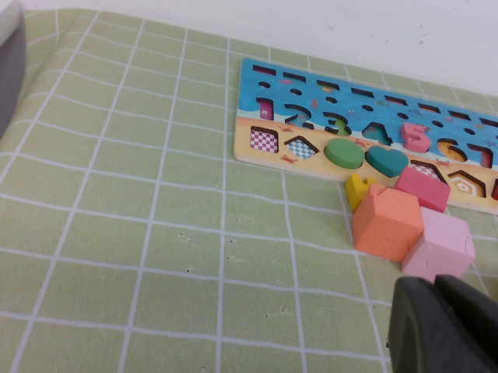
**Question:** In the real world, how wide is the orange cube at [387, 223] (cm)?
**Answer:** Width-wise, the orange cube at [387, 223] comes in at 5.0 centimetres.

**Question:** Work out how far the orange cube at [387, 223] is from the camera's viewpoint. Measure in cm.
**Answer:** The camera is separated from the orange cube at [387, 223] by 31.0 centimetres.

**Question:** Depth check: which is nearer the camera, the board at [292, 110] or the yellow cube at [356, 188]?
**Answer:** Between the board at [292, 110] and the yellow cube at [356, 188], the lens is nearest to the yellow cube.

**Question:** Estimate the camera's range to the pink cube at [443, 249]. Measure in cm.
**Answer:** From the lens, the pink cube at [443, 249] is about 30.4 centimetres away.

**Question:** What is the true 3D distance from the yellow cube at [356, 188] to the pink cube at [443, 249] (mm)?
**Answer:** Going straight from the yellow cube at [356, 188] to the pink cube at [443, 249] covers 82 millimetres.

